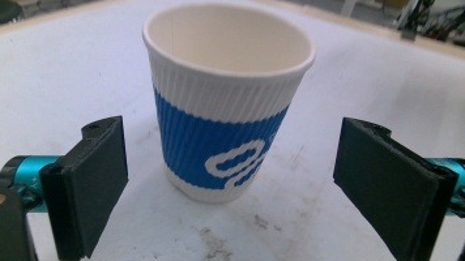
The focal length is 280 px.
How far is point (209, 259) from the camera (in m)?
0.141
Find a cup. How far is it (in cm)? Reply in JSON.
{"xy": [229, 97], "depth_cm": 10.7}
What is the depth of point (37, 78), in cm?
25.0
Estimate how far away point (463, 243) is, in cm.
15.9
